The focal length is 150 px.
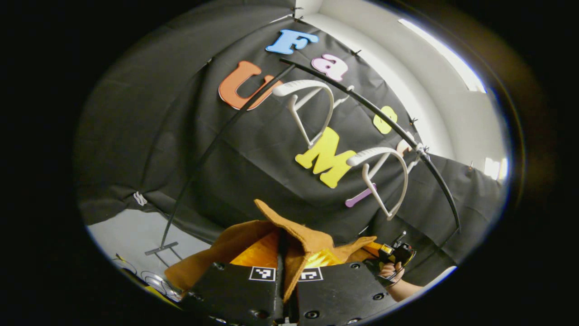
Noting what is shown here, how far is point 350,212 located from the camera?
2.854 feet

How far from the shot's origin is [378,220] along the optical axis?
810 millimetres

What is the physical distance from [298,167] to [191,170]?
1.840ft

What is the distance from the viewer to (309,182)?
74.2 centimetres

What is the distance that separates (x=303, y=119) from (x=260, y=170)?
1.135 feet

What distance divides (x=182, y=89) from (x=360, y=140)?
985 millimetres

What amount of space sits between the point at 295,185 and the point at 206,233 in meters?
0.800

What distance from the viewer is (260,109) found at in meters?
0.585

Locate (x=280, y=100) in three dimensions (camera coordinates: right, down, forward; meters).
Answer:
(-0.038, -0.328, 0.584)

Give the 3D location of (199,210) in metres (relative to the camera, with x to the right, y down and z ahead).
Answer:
(-0.575, 0.331, 0.750)

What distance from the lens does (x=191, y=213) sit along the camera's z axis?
0.758m

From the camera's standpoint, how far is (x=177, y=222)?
0.755 m

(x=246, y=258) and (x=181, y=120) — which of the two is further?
(x=181, y=120)

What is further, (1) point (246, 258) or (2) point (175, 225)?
(2) point (175, 225)

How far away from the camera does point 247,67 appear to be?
0.487 m

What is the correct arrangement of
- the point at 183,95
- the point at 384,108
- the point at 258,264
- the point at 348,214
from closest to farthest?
1. the point at 258,264
2. the point at 183,95
3. the point at 384,108
4. the point at 348,214

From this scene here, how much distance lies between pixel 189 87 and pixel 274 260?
76.7 centimetres

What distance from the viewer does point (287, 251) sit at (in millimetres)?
79

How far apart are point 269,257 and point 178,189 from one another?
88.3 centimetres

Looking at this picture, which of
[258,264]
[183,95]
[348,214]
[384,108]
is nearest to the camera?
[258,264]

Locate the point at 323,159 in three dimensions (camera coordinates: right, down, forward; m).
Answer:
(0.170, -0.030, 0.702)

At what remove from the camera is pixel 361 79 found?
614 millimetres

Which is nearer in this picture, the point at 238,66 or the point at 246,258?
the point at 246,258
